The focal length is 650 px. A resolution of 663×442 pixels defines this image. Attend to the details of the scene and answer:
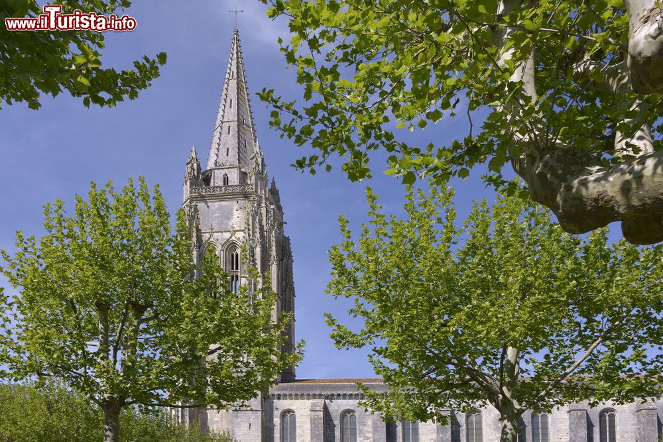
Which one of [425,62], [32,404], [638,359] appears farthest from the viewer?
[32,404]

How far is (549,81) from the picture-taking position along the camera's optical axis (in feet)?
28.9

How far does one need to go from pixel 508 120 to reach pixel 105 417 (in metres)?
16.2

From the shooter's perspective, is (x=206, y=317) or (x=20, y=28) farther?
(x=206, y=317)

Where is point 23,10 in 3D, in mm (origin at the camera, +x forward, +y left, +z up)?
(7605, 3603, 2459)

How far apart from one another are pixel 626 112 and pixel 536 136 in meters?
1.39

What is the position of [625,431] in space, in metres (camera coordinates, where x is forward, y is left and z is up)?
(52.44, -23.72, -17.01)

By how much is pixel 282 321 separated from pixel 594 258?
33.7 feet

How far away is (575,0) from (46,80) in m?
6.83

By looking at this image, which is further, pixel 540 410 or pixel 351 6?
pixel 540 410

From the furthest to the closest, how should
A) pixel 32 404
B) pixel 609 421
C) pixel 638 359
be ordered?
pixel 609 421 → pixel 32 404 → pixel 638 359

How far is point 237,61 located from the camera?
77500mm

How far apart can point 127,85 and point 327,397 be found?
2003 inches

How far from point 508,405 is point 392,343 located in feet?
12.7

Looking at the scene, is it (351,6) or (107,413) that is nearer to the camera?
(351,6)

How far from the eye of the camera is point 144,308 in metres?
20.9

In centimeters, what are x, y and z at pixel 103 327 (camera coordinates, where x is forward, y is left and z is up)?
(2012, 707, -330)

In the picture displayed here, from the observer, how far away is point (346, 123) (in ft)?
33.3

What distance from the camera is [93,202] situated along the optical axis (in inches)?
856

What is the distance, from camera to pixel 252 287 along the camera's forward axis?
58031 mm

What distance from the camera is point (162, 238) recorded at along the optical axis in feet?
71.2

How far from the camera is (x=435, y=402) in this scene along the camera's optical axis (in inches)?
760

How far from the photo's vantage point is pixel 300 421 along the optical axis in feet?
187
